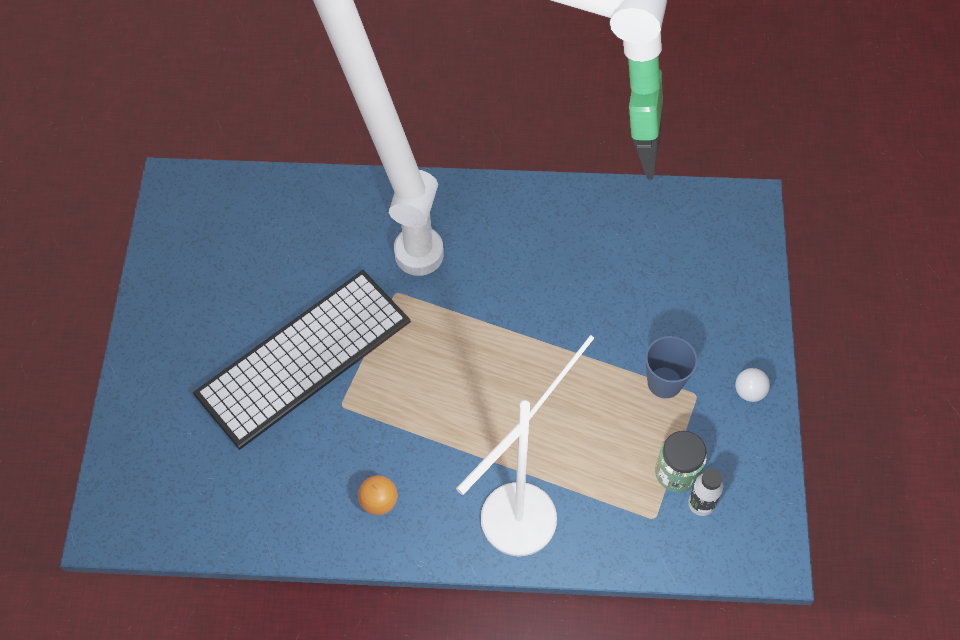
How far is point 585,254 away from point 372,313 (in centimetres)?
38.9

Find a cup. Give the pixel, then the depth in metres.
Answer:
[669,365], 2.085 metres

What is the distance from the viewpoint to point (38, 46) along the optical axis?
3.241 meters

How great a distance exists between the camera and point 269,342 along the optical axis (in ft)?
6.911

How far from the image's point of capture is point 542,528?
6.405 ft

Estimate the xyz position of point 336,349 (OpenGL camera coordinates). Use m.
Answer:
(-0.240, -0.049, -2.099)

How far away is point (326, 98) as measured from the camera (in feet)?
10.343

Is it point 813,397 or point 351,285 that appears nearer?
point 351,285

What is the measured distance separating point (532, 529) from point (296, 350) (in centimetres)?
49.8

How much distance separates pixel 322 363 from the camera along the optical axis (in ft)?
6.847

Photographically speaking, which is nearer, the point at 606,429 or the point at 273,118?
the point at 606,429

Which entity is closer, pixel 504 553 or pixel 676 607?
pixel 504 553

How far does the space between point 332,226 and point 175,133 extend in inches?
41.04

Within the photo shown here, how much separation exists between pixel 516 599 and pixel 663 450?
750 millimetres

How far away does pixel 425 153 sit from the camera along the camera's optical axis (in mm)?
3070

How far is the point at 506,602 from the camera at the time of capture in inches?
100.13

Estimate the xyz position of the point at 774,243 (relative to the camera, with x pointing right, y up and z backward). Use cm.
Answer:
(51.8, 13.5, -220.9)

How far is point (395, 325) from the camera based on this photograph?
2123 millimetres

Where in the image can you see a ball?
(752, 384)
